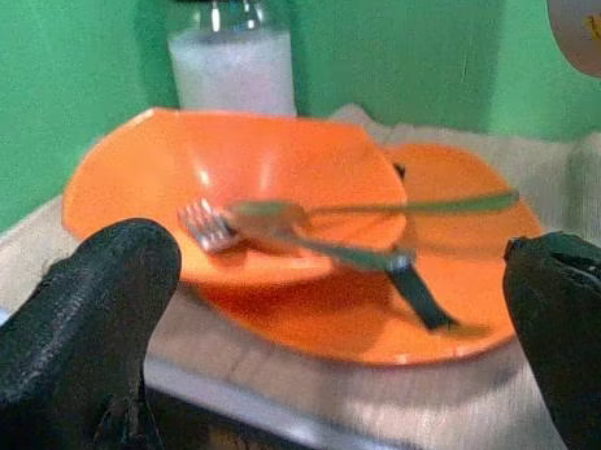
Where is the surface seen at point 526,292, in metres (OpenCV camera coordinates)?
(0.038, 0.011, 0.090)

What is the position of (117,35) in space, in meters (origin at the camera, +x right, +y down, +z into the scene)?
(-0.149, -0.154, 0.422)

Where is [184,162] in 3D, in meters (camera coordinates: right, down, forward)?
(-0.076, -0.041, 0.347)

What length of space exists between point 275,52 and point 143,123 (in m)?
0.152

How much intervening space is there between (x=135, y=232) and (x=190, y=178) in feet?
0.864

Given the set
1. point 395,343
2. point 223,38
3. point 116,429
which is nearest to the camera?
point 116,429

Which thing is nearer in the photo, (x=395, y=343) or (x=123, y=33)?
(x=395, y=343)

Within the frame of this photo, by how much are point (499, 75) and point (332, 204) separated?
21.0 centimetres

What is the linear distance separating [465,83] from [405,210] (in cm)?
23.2

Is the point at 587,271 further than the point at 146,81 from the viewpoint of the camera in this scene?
No

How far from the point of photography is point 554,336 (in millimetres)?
83

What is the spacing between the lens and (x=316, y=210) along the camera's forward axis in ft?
1.080

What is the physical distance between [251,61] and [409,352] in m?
0.277

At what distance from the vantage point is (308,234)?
0.313 metres

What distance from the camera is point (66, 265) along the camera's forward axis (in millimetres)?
76

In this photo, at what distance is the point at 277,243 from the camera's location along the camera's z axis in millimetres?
306

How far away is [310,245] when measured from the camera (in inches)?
9.62

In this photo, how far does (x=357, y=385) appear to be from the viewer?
0.814ft

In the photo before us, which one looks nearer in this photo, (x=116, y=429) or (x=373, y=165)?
(x=116, y=429)

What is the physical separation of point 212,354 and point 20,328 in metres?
0.212

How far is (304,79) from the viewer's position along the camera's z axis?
502 mm

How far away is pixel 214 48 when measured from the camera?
1.359 ft

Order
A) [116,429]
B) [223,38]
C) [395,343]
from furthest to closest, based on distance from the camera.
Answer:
[223,38]
[395,343]
[116,429]
